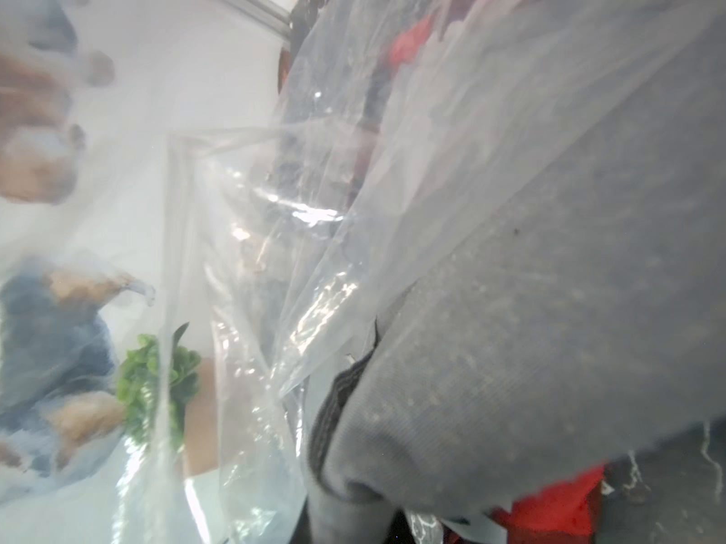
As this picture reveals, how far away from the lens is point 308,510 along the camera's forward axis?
0.234 feet

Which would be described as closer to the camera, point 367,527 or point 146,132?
point 367,527

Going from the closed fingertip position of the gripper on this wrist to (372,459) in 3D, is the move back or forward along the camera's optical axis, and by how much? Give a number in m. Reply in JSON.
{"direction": "back", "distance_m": 0.024}

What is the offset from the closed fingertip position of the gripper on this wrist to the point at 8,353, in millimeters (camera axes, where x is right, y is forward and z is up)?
(-477, 302, -51)

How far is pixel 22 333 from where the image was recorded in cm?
40.4

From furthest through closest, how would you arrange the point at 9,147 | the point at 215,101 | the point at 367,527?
the point at 215,101, the point at 9,147, the point at 367,527

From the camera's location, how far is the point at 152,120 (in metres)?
0.48

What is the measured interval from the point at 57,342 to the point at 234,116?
0.43 m

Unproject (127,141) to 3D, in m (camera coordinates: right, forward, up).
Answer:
(-0.365, 0.464, 0.188)

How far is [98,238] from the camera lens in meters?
0.45

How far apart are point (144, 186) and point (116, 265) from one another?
12.3 centimetres

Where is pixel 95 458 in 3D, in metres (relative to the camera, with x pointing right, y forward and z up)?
(-0.414, 0.458, -0.270)

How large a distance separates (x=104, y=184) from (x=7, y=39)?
188 mm

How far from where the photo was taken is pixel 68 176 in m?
0.42

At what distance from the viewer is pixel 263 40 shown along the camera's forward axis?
57.6cm

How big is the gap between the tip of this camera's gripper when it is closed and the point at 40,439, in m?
0.59

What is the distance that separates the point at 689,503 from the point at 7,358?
2.180 ft

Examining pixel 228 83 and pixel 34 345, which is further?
pixel 228 83

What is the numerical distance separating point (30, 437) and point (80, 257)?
0.25m

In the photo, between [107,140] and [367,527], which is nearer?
[367,527]

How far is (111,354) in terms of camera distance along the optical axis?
1.518 ft

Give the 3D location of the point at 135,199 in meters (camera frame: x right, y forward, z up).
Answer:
(-0.358, 0.472, 0.107)

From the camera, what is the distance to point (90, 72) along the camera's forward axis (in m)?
0.44

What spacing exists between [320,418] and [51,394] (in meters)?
0.57

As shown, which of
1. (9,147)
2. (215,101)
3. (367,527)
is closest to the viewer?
(367,527)

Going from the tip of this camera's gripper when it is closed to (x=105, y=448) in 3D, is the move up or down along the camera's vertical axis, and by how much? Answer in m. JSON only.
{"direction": "down", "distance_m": 0.205}

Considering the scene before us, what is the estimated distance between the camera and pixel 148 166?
48.0 cm
